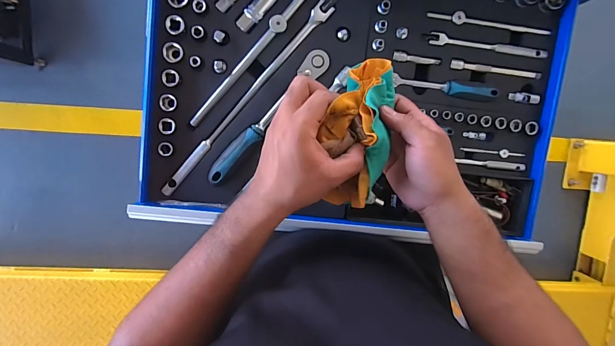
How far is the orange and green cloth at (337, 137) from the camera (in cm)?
34.2
